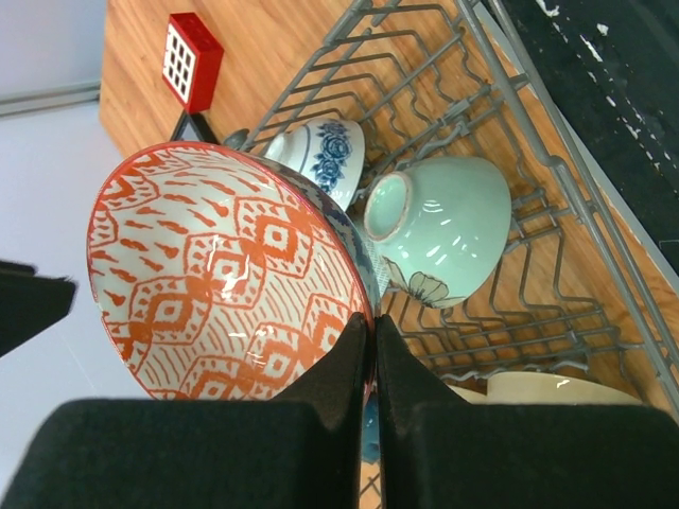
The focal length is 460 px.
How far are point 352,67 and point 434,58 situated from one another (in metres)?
0.092

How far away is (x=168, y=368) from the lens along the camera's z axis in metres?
0.192

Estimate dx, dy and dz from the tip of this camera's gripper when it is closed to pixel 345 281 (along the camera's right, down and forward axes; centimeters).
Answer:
(-0.8, -1.1, 1.1)

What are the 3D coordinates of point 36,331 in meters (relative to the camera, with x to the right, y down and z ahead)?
(-0.103, 0.026, 0.163)

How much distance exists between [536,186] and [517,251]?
0.061 meters

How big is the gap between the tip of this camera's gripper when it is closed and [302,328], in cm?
4.1

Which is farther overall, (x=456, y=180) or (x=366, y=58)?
(x=366, y=58)

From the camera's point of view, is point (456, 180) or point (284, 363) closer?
point (284, 363)

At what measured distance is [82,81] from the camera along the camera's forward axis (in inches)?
35.08

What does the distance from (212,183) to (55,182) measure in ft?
2.707

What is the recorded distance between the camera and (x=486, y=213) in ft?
0.969

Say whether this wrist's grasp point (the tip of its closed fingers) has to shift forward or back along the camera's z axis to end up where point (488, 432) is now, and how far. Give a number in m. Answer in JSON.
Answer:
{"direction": "back", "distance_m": 0.117}

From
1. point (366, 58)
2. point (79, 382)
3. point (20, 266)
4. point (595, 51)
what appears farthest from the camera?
point (79, 382)

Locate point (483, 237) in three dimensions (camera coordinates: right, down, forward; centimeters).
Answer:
(9.5, -1.1, 29.5)

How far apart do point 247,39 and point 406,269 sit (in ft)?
1.115

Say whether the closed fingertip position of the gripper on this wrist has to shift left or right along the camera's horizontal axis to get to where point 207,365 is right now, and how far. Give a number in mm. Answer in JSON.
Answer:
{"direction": "left", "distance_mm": 65}

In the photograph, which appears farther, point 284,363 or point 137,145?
point 137,145

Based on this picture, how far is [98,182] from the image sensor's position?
87.7cm

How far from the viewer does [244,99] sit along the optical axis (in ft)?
1.816

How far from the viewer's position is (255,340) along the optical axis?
7.49 inches

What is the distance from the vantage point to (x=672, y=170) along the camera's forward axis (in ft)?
0.870

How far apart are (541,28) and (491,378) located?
0.838 feet

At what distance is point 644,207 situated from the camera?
287mm

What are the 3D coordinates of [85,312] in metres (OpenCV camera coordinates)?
(-0.416, 0.095, 0.779)

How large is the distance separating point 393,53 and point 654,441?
0.392 m

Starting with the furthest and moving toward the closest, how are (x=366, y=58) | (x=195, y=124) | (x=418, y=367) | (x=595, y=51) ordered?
(x=195, y=124) > (x=366, y=58) > (x=595, y=51) > (x=418, y=367)

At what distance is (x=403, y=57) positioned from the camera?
1.219ft
